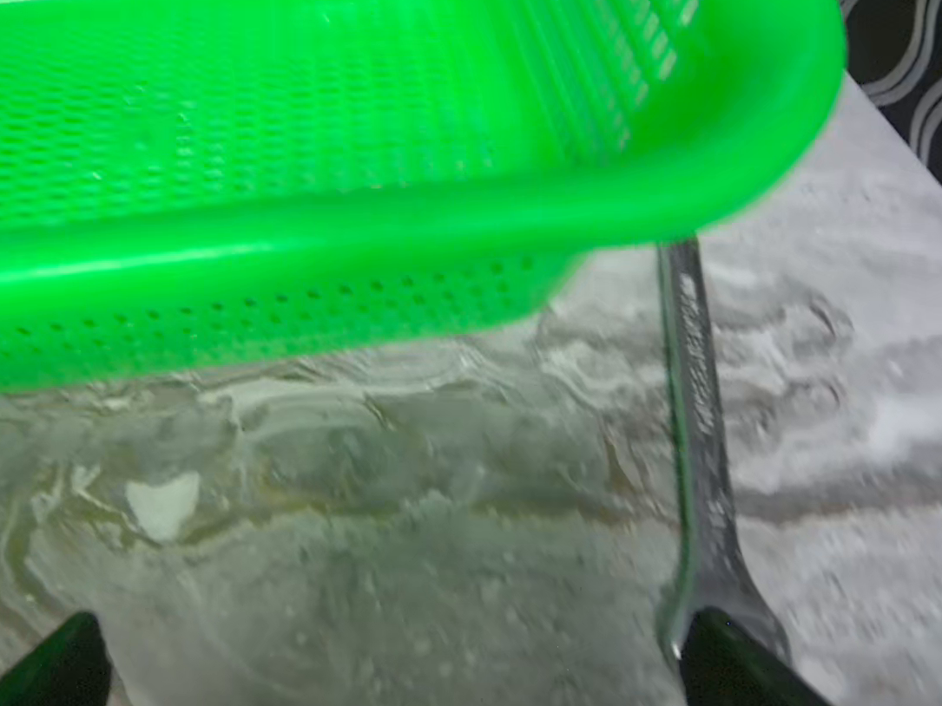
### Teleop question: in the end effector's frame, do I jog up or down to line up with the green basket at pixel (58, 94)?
Up.

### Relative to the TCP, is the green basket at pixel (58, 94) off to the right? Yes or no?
No.

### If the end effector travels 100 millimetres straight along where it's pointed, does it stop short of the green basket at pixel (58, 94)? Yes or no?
Yes.

